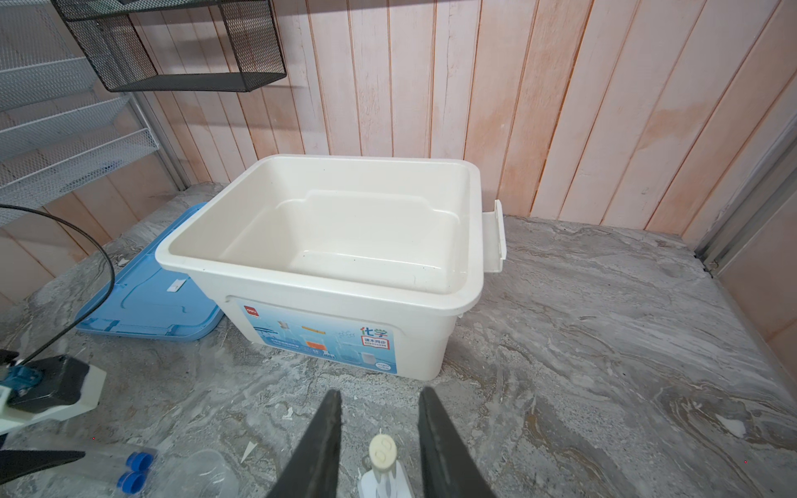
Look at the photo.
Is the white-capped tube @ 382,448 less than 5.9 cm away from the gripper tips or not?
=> No.
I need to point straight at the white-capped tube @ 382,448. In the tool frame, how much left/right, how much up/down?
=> 0.3 cm to the right; 7.4 cm down.
